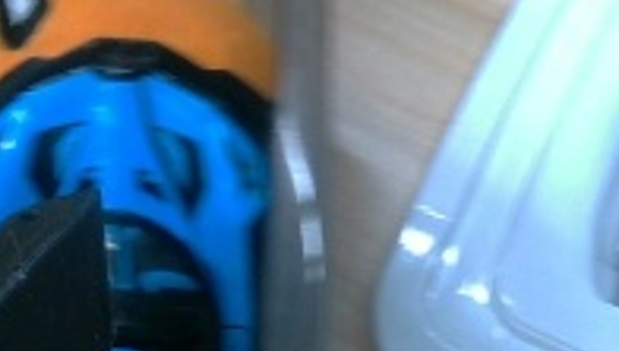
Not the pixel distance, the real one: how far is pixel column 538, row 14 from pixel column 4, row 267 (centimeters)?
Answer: 27.1 cm.
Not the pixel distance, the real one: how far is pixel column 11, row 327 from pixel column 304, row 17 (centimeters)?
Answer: 10.0 cm.
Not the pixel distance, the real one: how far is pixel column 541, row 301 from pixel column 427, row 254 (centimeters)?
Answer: 4.3 cm.
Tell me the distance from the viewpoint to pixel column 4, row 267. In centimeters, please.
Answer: 7.5 cm.
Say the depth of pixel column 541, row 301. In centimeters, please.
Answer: 23.8 cm.
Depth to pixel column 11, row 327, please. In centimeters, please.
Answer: 7.1 cm.
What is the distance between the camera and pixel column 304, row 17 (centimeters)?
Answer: 15.2 cm.
